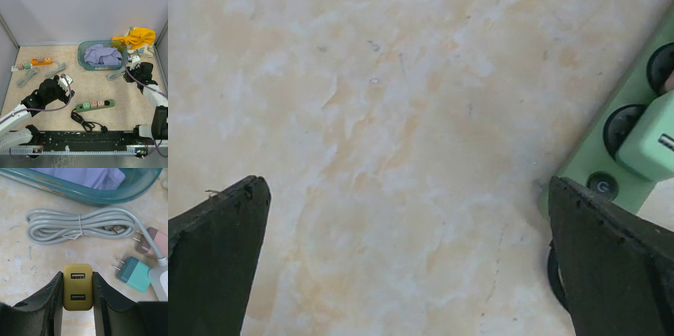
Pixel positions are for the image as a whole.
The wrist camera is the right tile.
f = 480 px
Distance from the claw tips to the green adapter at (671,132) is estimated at 143 mm.
